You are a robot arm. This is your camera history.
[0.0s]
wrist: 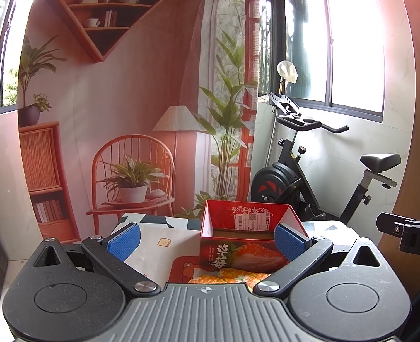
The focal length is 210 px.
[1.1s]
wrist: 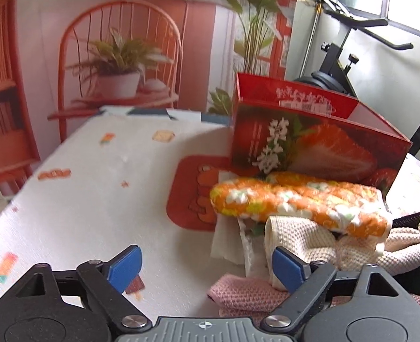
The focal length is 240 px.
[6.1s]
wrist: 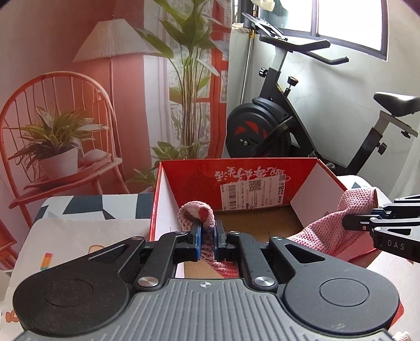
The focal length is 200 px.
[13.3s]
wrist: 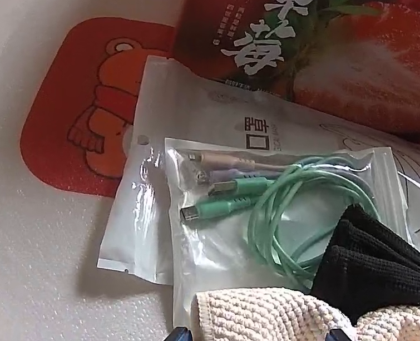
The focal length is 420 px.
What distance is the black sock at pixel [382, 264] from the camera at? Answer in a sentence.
In camera coordinates, the black sock at pixel [382, 264] has a depth of 186 mm.
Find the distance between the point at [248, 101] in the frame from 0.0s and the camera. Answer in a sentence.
The point at [248, 101] in the frame from 0.0s has a depth from the camera of 1137 mm.
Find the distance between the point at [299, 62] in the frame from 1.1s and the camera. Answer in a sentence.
Along the camera's viewing axis, the point at [299, 62] in the frame from 1.1s is 1419 mm out.
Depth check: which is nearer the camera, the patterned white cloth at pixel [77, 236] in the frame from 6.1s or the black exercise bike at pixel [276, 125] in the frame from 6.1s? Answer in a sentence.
Comparing how far the patterned white cloth at pixel [77, 236] in the frame from 6.1s and the black exercise bike at pixel [276, 125] in the frame from 6.1s are from the camera, the nearer is the patterned white cloth.
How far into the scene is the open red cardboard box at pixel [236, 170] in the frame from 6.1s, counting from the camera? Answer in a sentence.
From where the picture was taken, the open red cardboard box at pixel [236, 170] in the frame from 6.1s is about 347 mm away.
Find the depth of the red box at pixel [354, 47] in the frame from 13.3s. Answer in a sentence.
The picture puts the red box at pixel [354, 47] in the frame from 13.3s at a depth of 267 mm.
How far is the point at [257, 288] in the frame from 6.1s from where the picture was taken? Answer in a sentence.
The point at [257, 288] in the frame from 6.1s appears at a camera distance of 55 mm.
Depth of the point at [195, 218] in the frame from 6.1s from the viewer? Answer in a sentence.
The distance between the camera and the point at [195, 218] in the frame from 6.1s comes out to 143 mm.
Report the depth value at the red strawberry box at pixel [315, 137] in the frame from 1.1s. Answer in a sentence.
The z-distance from the camera to the red strawberry box at pixel [315, 137] in the frame from 1.1s is 329 mm.
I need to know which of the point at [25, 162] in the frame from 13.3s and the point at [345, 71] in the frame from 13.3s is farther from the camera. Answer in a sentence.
Between the point at [345, 71] in the frame from 13.3s and the point at [25, 162] in the frame from 13.3s, the one that lies farther from the camera is the point at [345, 71] in the frame from 13.3s.
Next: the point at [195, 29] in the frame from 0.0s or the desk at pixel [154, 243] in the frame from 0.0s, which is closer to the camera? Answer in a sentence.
From the camera's viewpoint, the closer of the point at [195, 29] in the frame from 0.0s and the desk at pixel [154, 243] in the frame from 0.0s is the desk at pixel [154, 243] in the frame from 0.0s.
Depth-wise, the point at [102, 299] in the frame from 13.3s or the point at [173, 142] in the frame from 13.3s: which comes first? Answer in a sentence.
Of the point at [102, 299] in the frame from 13.3s and the point at [173, 142] in the frame from 13.3s, the camera is closer to the point at [102, 299] in the frame from 13.3s.
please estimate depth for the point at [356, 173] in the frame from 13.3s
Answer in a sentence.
The distance between the camera and the point at [356, 173] in the frame from 13.3s comes out to 243 mm.
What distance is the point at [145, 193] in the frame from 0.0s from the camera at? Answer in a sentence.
The point at [145, 193] in the frame from 0.0s has a depth from the camera of 1002 mm.
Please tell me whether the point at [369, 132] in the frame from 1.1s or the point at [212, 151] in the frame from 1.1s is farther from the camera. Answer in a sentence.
Of the pair the point at [369, 132] in the frame from 1.1s and the point at [212, 151] in the frame from 1.1s, the one farther out is the point at [212, 151] in the frame from 1.1s.
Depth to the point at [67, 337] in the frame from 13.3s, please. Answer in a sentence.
The camera sees the point at [67, 337] in the frame from 13.3s at a depth of 175 mm.
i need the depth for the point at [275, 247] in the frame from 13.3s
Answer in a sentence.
The camera sees the point at [275, 247] in the frame from 13.3s at a depth of 211 mm.
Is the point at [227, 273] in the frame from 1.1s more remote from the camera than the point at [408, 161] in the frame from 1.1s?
no
